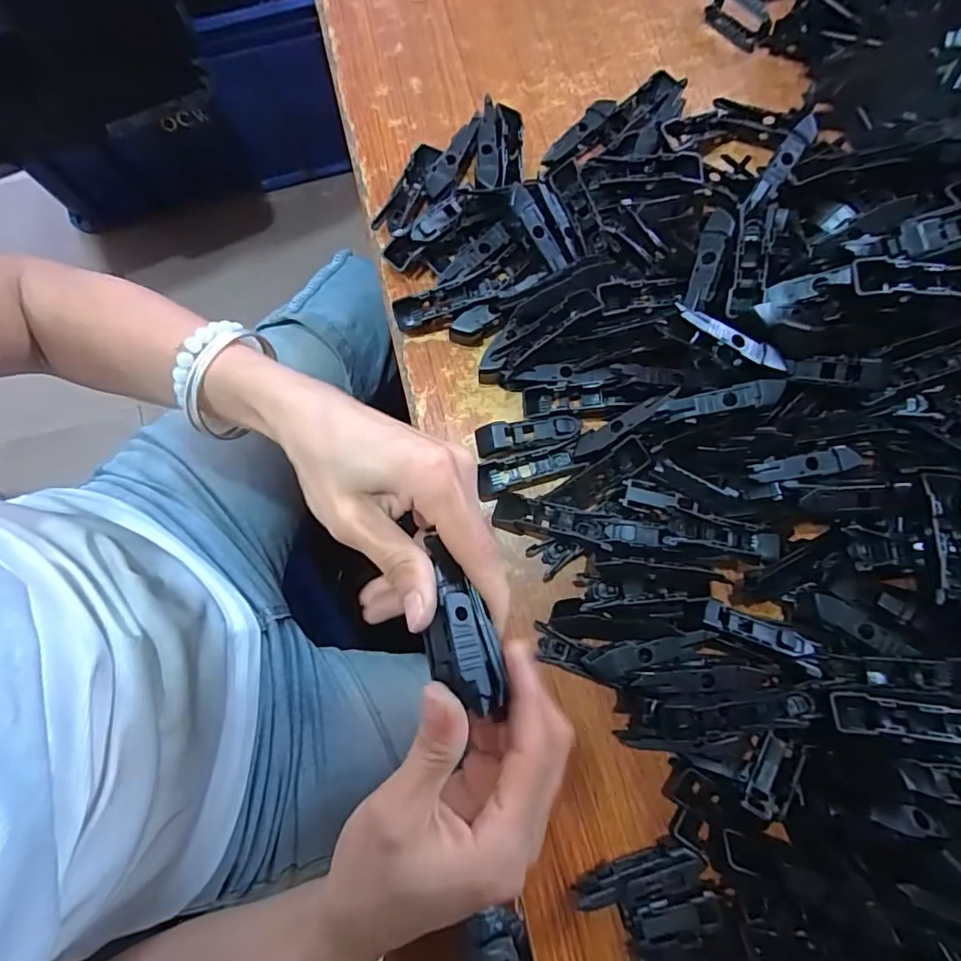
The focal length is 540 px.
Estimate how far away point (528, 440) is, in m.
0.314
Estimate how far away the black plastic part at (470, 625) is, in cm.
21.8
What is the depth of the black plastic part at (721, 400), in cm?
28.2
